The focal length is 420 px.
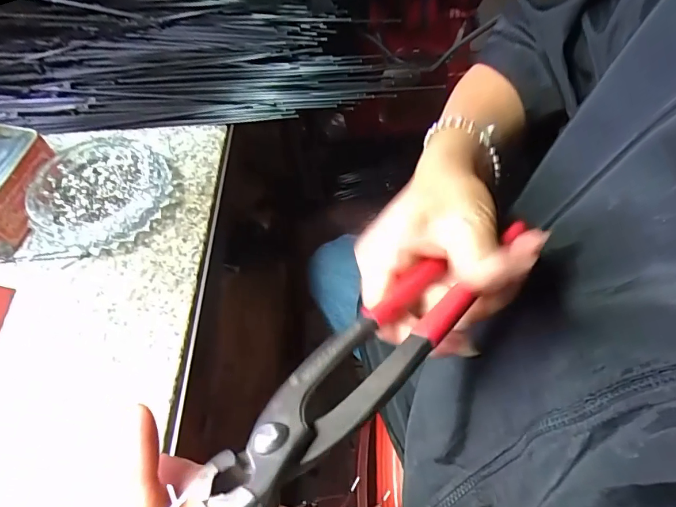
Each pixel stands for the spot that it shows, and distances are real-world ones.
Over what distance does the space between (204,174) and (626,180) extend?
0.35 m

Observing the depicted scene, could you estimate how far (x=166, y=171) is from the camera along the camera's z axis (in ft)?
1.36

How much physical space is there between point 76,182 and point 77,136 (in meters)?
0.10

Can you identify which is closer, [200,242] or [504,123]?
[504,123]

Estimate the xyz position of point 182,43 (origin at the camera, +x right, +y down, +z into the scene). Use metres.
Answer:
(-0.191, -0.258, 0.520)

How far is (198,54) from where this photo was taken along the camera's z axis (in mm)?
512

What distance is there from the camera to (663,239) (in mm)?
202

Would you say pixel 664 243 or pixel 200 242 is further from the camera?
pixel 200 242

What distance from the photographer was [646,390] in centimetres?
17.9

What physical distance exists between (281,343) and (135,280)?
74.8 centimetres

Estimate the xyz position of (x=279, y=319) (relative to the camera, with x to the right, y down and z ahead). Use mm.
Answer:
(-152, 172, 1101)

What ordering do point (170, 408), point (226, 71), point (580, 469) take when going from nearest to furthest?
point (580, 469) → point (170, 408) → point (226, 71)

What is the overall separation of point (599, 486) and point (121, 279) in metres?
0.36

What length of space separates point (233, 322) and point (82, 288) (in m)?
0.69

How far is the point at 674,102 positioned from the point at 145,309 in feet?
1.23

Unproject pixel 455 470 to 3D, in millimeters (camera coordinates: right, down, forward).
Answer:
(88, 164, 319)

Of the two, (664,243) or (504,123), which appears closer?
(664,243)

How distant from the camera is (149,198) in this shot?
38.7 centimetres

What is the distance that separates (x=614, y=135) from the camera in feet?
0.77

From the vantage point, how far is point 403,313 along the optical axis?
0.20 m

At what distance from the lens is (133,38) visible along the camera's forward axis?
546mm

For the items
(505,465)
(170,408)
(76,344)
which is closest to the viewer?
(505,465)

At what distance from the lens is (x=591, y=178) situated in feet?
0.80
